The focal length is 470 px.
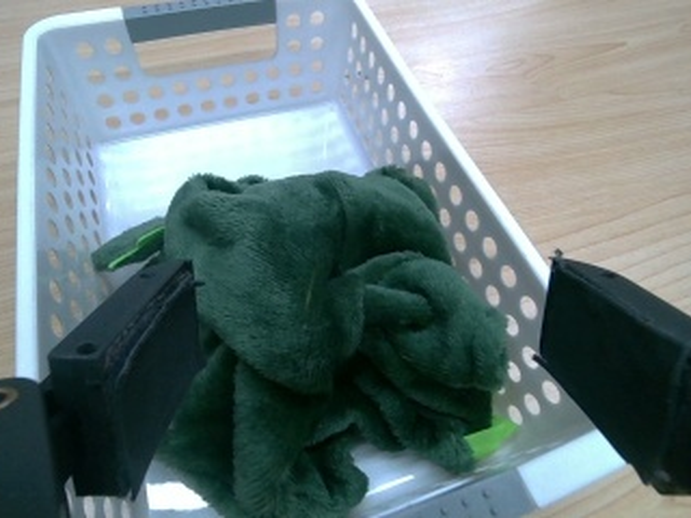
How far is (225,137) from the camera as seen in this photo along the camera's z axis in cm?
28.9

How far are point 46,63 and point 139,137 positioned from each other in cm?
6.7

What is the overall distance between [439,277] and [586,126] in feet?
0.737

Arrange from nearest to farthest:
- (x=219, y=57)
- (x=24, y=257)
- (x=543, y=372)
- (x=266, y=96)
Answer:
(x=24, y=257), (x=543, y=372), (x=266, y=96), (x=219, y=57)

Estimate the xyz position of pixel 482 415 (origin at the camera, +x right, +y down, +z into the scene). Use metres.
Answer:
(0.053, 0.061, 0.186)

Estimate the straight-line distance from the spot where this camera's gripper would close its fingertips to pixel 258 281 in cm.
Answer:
4.0

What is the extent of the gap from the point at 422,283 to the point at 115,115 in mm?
208

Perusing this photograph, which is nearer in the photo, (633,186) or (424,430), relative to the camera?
(424,430)

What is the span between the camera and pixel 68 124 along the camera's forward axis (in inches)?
9.06

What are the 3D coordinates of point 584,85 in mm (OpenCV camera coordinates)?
(176, -129, 355)

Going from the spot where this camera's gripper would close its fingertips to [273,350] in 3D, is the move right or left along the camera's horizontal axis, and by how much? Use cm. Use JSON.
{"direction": "left", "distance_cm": 2.5}

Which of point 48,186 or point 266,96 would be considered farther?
point 266,96

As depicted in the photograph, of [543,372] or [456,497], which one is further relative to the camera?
[543,372]

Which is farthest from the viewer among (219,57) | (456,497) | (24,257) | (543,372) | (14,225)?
(219,57)

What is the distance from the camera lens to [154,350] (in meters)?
0.075

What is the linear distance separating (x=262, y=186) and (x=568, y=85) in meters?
0.289

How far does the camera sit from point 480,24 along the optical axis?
1.274ft

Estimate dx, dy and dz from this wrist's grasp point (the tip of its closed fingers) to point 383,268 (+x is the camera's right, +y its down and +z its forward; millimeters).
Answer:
(10, -4, 65)

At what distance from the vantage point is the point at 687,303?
258mm

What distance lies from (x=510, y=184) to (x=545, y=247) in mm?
47

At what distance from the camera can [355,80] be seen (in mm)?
275

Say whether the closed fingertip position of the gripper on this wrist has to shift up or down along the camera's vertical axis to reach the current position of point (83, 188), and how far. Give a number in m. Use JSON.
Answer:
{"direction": "up", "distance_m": 0.042}

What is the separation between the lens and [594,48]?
1.258 ft

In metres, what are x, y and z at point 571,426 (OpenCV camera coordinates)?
(0.077, 0.058, 0.165)

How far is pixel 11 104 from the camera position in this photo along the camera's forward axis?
29.3 cm

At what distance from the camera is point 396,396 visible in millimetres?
186

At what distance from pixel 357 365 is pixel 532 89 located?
266mm
